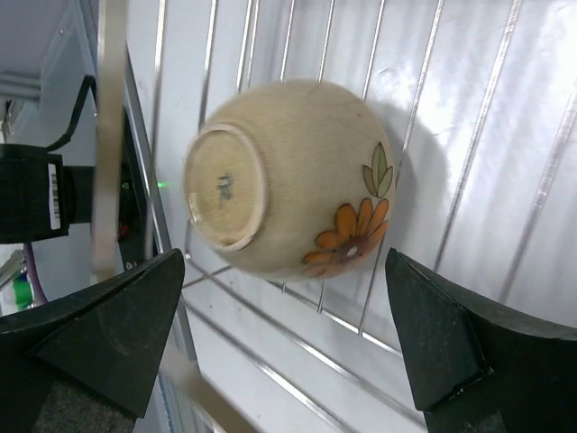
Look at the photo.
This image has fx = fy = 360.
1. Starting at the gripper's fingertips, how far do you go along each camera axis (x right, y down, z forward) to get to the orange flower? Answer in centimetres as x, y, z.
(3.4, -0.8, 1.9)
